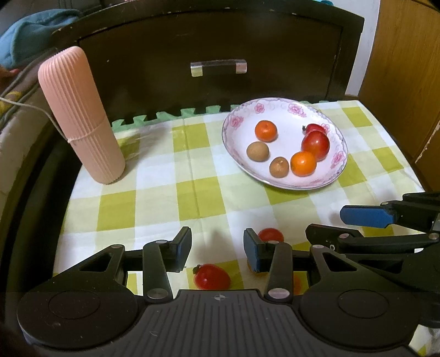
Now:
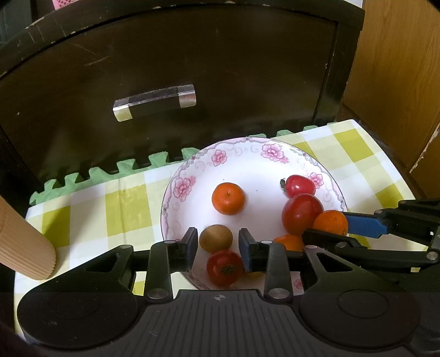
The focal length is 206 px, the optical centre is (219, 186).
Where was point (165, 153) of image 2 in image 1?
[219, 106]
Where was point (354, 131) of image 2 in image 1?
[358, 108]
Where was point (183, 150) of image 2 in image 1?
[231, 105]
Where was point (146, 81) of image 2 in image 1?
[214, 53]
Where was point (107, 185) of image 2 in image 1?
[173, 122]
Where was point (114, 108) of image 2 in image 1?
[191, 67]
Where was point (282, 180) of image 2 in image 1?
[303, 126]
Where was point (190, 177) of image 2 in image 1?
[240, 116]
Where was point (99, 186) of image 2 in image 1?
[167, 122]
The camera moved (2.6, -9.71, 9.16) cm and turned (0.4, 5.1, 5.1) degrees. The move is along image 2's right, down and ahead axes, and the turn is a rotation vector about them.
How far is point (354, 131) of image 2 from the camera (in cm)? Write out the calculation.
Match in image 1: (358, 108)
Lens distortion: too large to triangulate
Depth ≈ 28.2 cm
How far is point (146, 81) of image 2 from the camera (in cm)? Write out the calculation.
Match in image 1: (214, 53)
Lens distortion: too large to triangulate
Depth ≈ 18.9 cm
